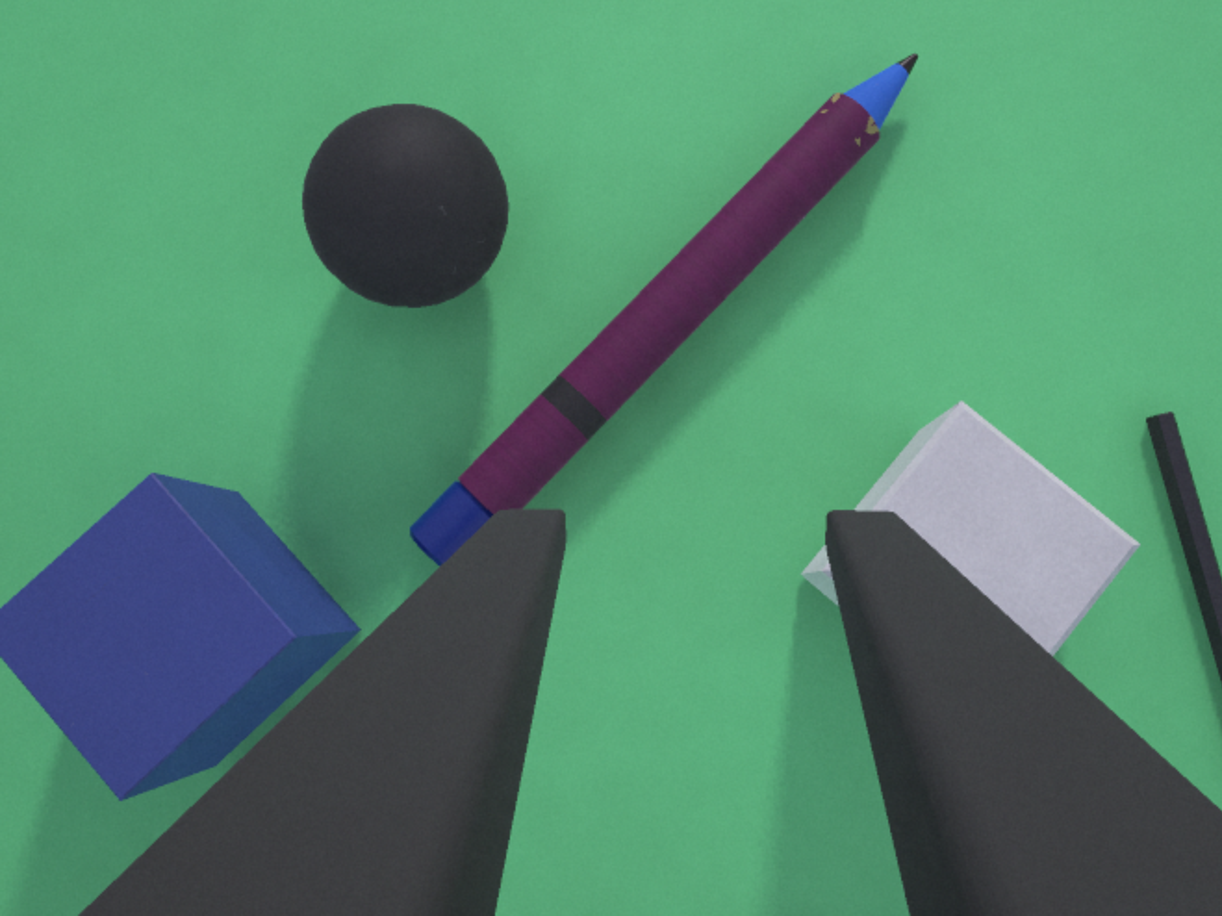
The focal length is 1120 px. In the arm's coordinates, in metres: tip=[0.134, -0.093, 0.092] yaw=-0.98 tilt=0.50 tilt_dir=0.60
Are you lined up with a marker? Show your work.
Marker: pixel (662, 314)
Going straight down, the gripper lands at: (691, 557)
Error right in the image ≈ -0.005 m
Error up in the image ≈ 0.048 m
Image right, in the arm's axes = (cos(yaw), sin(yaw)) = (cos(-0.98), sin(-0.98)) = (0.557, -0.830)
Image up, in the arm's axes = (-sin(yaw), cos(yaw)) = (0.830, 0.557)
Move = error right × image right + error up × image up = -0.005 × (0.557, -0.830) + 0.048 × (0.830, 0.557) = (0.037, 0.031) m
New position = tip + move = (0.134, -0.093) + (0.037, 0.031) = (0.171, -0.062) m
Distance to move = √(0.037² + 0.031²) = 0.048 m
Lined up (within 0.02 m)? 0.048 ≥ 0.02, so no
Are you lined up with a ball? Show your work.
Ball: pixel (405, 204)
Going straight down, the gripper lands at: (691, 557)
Error right in the image ≈ -0.052 m
Error up in the image ≈ 0.063 m
Image right, in the arm's axes = (cos(yaw), sin(yaw)) = (cos(-0.98), sin(-0.98)) = (0.557, -0.830)
Image up, in the arm's axes = (-sin(yaw), cos(yaw)) = (0.830, 0.557)
Move = error right × image right + error up × image up = -0.052 × (0.557, -0.830) + 0.063 × (0.830, 0.557) = (0.023, 0.078) m
New position = tip + move = (0.134, -0.093) + (0.023, 0.078) = (0.157, -0.015) m
Distance to move = √(0.023² + 0.078²) = 0.081 m
Lined up (within 0.02 m)? 0.081 ≥ 0.02, so no
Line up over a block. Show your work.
Block: pixel (998, 525)
Going straight down, the gripper lands at: (691, 557)
Error right in the image ≈ 0.053 m
Error up in the image ≈ 0.004 m
Image right, in the arm's axes = (cos(yaw), sin(yaw)) = (cos(-0.98), sin(-0.98)) = (0.557, -0.830)
Image up, in the arm's axes = (-sin(yaw), cos(yaw)) = (0.830, 0.557)
Move = error right × image right + error up × image up = 0.053 × (0.557, -0.830) + 0.004 × (0.830, 0.557) = (0.033, -0.042) m
New position = tip + move = (0.134, -0.093) + (0.033, -0.042) = (0.167, -0.135) m
Distance to move = √(0.033² + (-0.042)²) = 0.053 m
Lined up before moving (within 0.02 m)? 0.053 ≥ 0.02, so no
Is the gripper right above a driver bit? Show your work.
Driver bit: pixel (1215, 609)
Going straight down, the gripper lands at: (691, 557)
Error right in the image ≈ 0.104 m
Error up in the image ≈ -0.010 m
Image right, in the arm's axes = (cos(yaw), sin(yaw)) = (cos(-0.98), sin(-0.98)) = (0.557, -0.830)
Image up, in the arm's axes = (-sin(yaw), cos(yaw)) = (0.830, 0.557)
Move = error right × image right + error up × image up = 0.104 × (0.557, -0.830) + (-0.010) × (0.830, 0.557) = (0.050, -0.092) m
New position = tip + move = (0.134, -0.093) + (0.050, -0.092) = (0.184, -0.185) m
Distance to move = √(0.050² + (-0.092)²) = 0.105 m
Lined up (within 0.02 m)? 0.105 ≥ 0.02, so no
